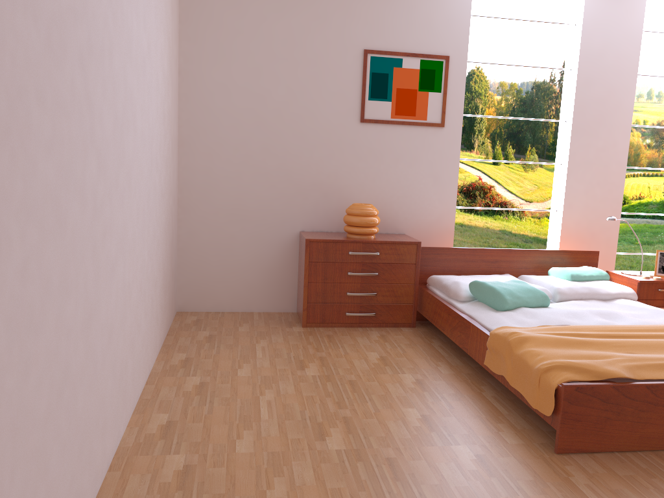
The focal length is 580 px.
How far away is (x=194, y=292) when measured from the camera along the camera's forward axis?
423 centimetres

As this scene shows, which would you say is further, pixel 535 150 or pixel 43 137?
pixel 535 150

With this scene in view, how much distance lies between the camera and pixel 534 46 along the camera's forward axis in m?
6.42

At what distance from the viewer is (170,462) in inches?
84.3

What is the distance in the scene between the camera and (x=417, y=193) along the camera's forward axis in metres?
4.38

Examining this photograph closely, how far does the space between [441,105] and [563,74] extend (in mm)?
2929

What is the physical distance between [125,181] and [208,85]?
6.48 ft

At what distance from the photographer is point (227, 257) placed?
423 cm

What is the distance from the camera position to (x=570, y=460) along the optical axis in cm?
230

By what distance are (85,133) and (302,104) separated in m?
2.61

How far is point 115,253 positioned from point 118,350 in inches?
15.1

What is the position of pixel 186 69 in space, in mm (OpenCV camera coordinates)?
(-1011, -1246, 3995)

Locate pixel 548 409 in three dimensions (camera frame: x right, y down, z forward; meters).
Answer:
(0.89, 0.66, 2.37)

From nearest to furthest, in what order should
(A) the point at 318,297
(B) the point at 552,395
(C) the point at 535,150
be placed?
(B) the point at 552,395
(A) the point at 318,297
(C) the point at 535,150

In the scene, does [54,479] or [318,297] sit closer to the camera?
[54,479]

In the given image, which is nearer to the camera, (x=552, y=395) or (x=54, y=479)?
(x=54, y=479)

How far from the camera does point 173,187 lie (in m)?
3.85

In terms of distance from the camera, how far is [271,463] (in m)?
2.16

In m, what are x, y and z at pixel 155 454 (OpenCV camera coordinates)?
(-0.67, 0.78, 2.20)

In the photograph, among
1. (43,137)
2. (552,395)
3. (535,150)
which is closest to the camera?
(43,137)

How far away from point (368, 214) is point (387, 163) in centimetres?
53

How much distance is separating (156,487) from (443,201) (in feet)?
10.1

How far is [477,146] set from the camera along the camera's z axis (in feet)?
21.5
